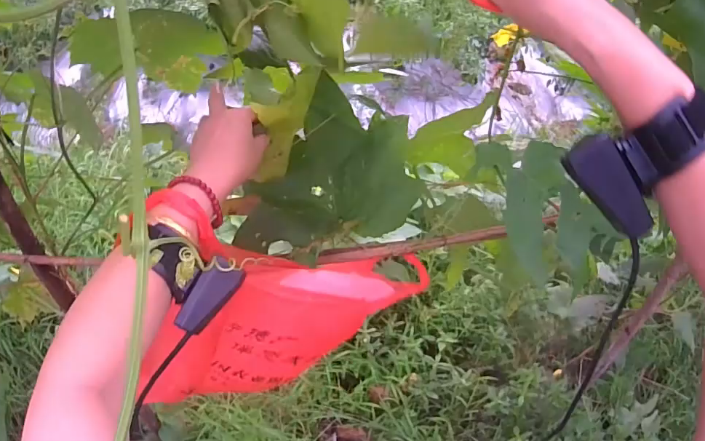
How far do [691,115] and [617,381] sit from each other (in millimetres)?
1323

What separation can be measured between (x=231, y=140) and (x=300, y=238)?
0.16 metres

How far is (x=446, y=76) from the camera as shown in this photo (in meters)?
2.84

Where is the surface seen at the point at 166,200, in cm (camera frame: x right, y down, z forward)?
(-14.9, -1.4, 34.1)

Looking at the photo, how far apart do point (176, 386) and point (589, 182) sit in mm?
487

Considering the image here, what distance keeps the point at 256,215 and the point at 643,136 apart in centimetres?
41.5

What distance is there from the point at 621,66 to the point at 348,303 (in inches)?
16.18

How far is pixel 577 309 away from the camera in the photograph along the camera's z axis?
1330mm

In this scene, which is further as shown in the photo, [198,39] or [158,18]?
[198,39]

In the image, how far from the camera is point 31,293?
74.0cm

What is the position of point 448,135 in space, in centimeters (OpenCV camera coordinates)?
(12.6, -10.9, 57.0)

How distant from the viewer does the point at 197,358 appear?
0.47 meters

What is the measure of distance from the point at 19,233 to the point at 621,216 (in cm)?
65.3

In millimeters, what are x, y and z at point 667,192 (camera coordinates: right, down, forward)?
(188, -9, 220)

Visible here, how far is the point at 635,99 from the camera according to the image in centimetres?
20.7

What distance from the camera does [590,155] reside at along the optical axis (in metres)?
0.23

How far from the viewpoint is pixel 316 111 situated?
523 millimetres

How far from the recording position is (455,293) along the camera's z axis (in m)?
1.42

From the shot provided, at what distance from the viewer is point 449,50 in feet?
8.24
